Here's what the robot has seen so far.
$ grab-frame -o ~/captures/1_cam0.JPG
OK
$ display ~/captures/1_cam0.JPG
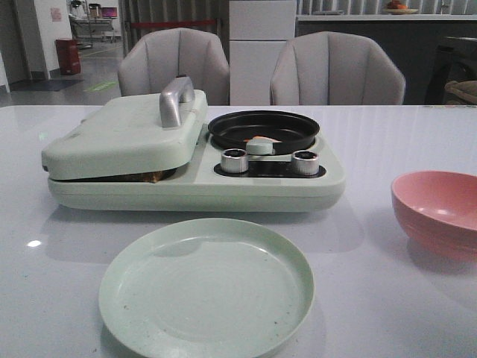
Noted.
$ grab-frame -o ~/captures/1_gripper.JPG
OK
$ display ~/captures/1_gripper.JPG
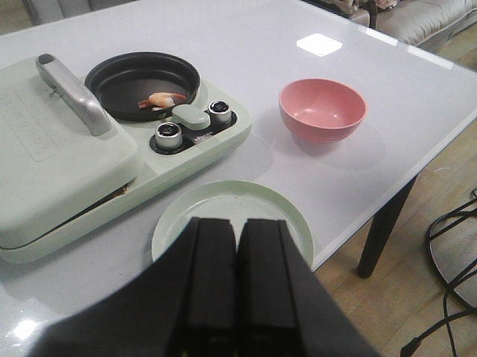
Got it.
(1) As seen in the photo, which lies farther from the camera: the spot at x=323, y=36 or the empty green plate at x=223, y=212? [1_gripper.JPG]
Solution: The spot at x=323, y=36
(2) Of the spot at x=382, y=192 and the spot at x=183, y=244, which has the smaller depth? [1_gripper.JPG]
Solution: The spot at x=183, y=244
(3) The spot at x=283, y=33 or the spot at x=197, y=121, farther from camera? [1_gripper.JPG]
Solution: The spot at x=283, y=33
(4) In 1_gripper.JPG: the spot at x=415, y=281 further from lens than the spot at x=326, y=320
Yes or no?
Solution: Yes
